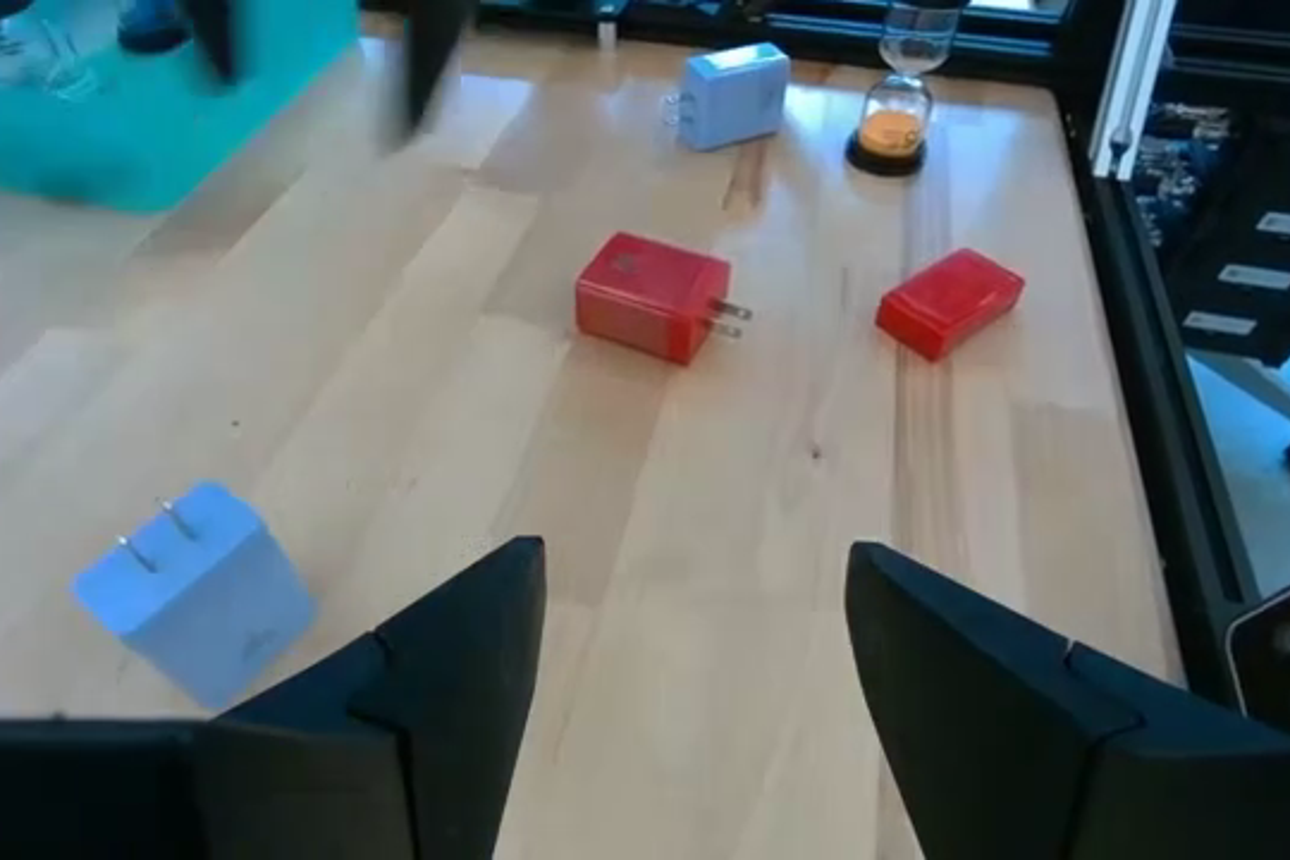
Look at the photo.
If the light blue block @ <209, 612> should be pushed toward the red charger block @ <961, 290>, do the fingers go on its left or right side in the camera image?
Left.
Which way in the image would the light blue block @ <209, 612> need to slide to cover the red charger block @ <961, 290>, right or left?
Right.
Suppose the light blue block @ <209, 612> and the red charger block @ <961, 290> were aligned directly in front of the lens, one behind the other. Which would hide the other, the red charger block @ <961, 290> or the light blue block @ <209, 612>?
The light blue block.
